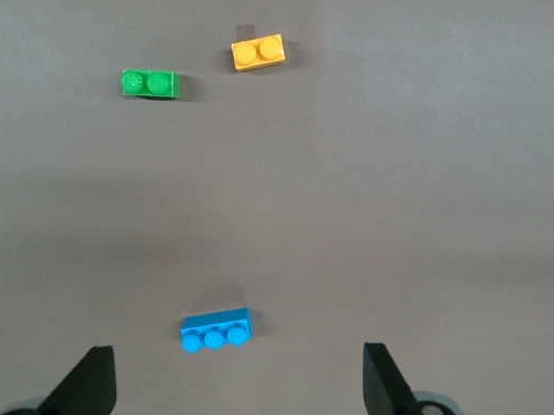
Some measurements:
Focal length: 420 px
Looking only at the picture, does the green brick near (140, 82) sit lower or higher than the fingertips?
Higher
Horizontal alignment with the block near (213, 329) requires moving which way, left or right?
Left
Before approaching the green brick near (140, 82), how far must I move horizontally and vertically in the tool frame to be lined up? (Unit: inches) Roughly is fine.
Left by 6 inches, then up by 7 inches
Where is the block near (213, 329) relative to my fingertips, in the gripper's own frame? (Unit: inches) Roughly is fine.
Left by 3 inches, then down by 7 inches, then forward by 16 inches
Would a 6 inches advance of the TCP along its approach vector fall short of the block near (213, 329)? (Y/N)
Y
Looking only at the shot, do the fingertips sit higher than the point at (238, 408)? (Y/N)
Y
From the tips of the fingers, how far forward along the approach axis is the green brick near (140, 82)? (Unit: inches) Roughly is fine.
14 inches
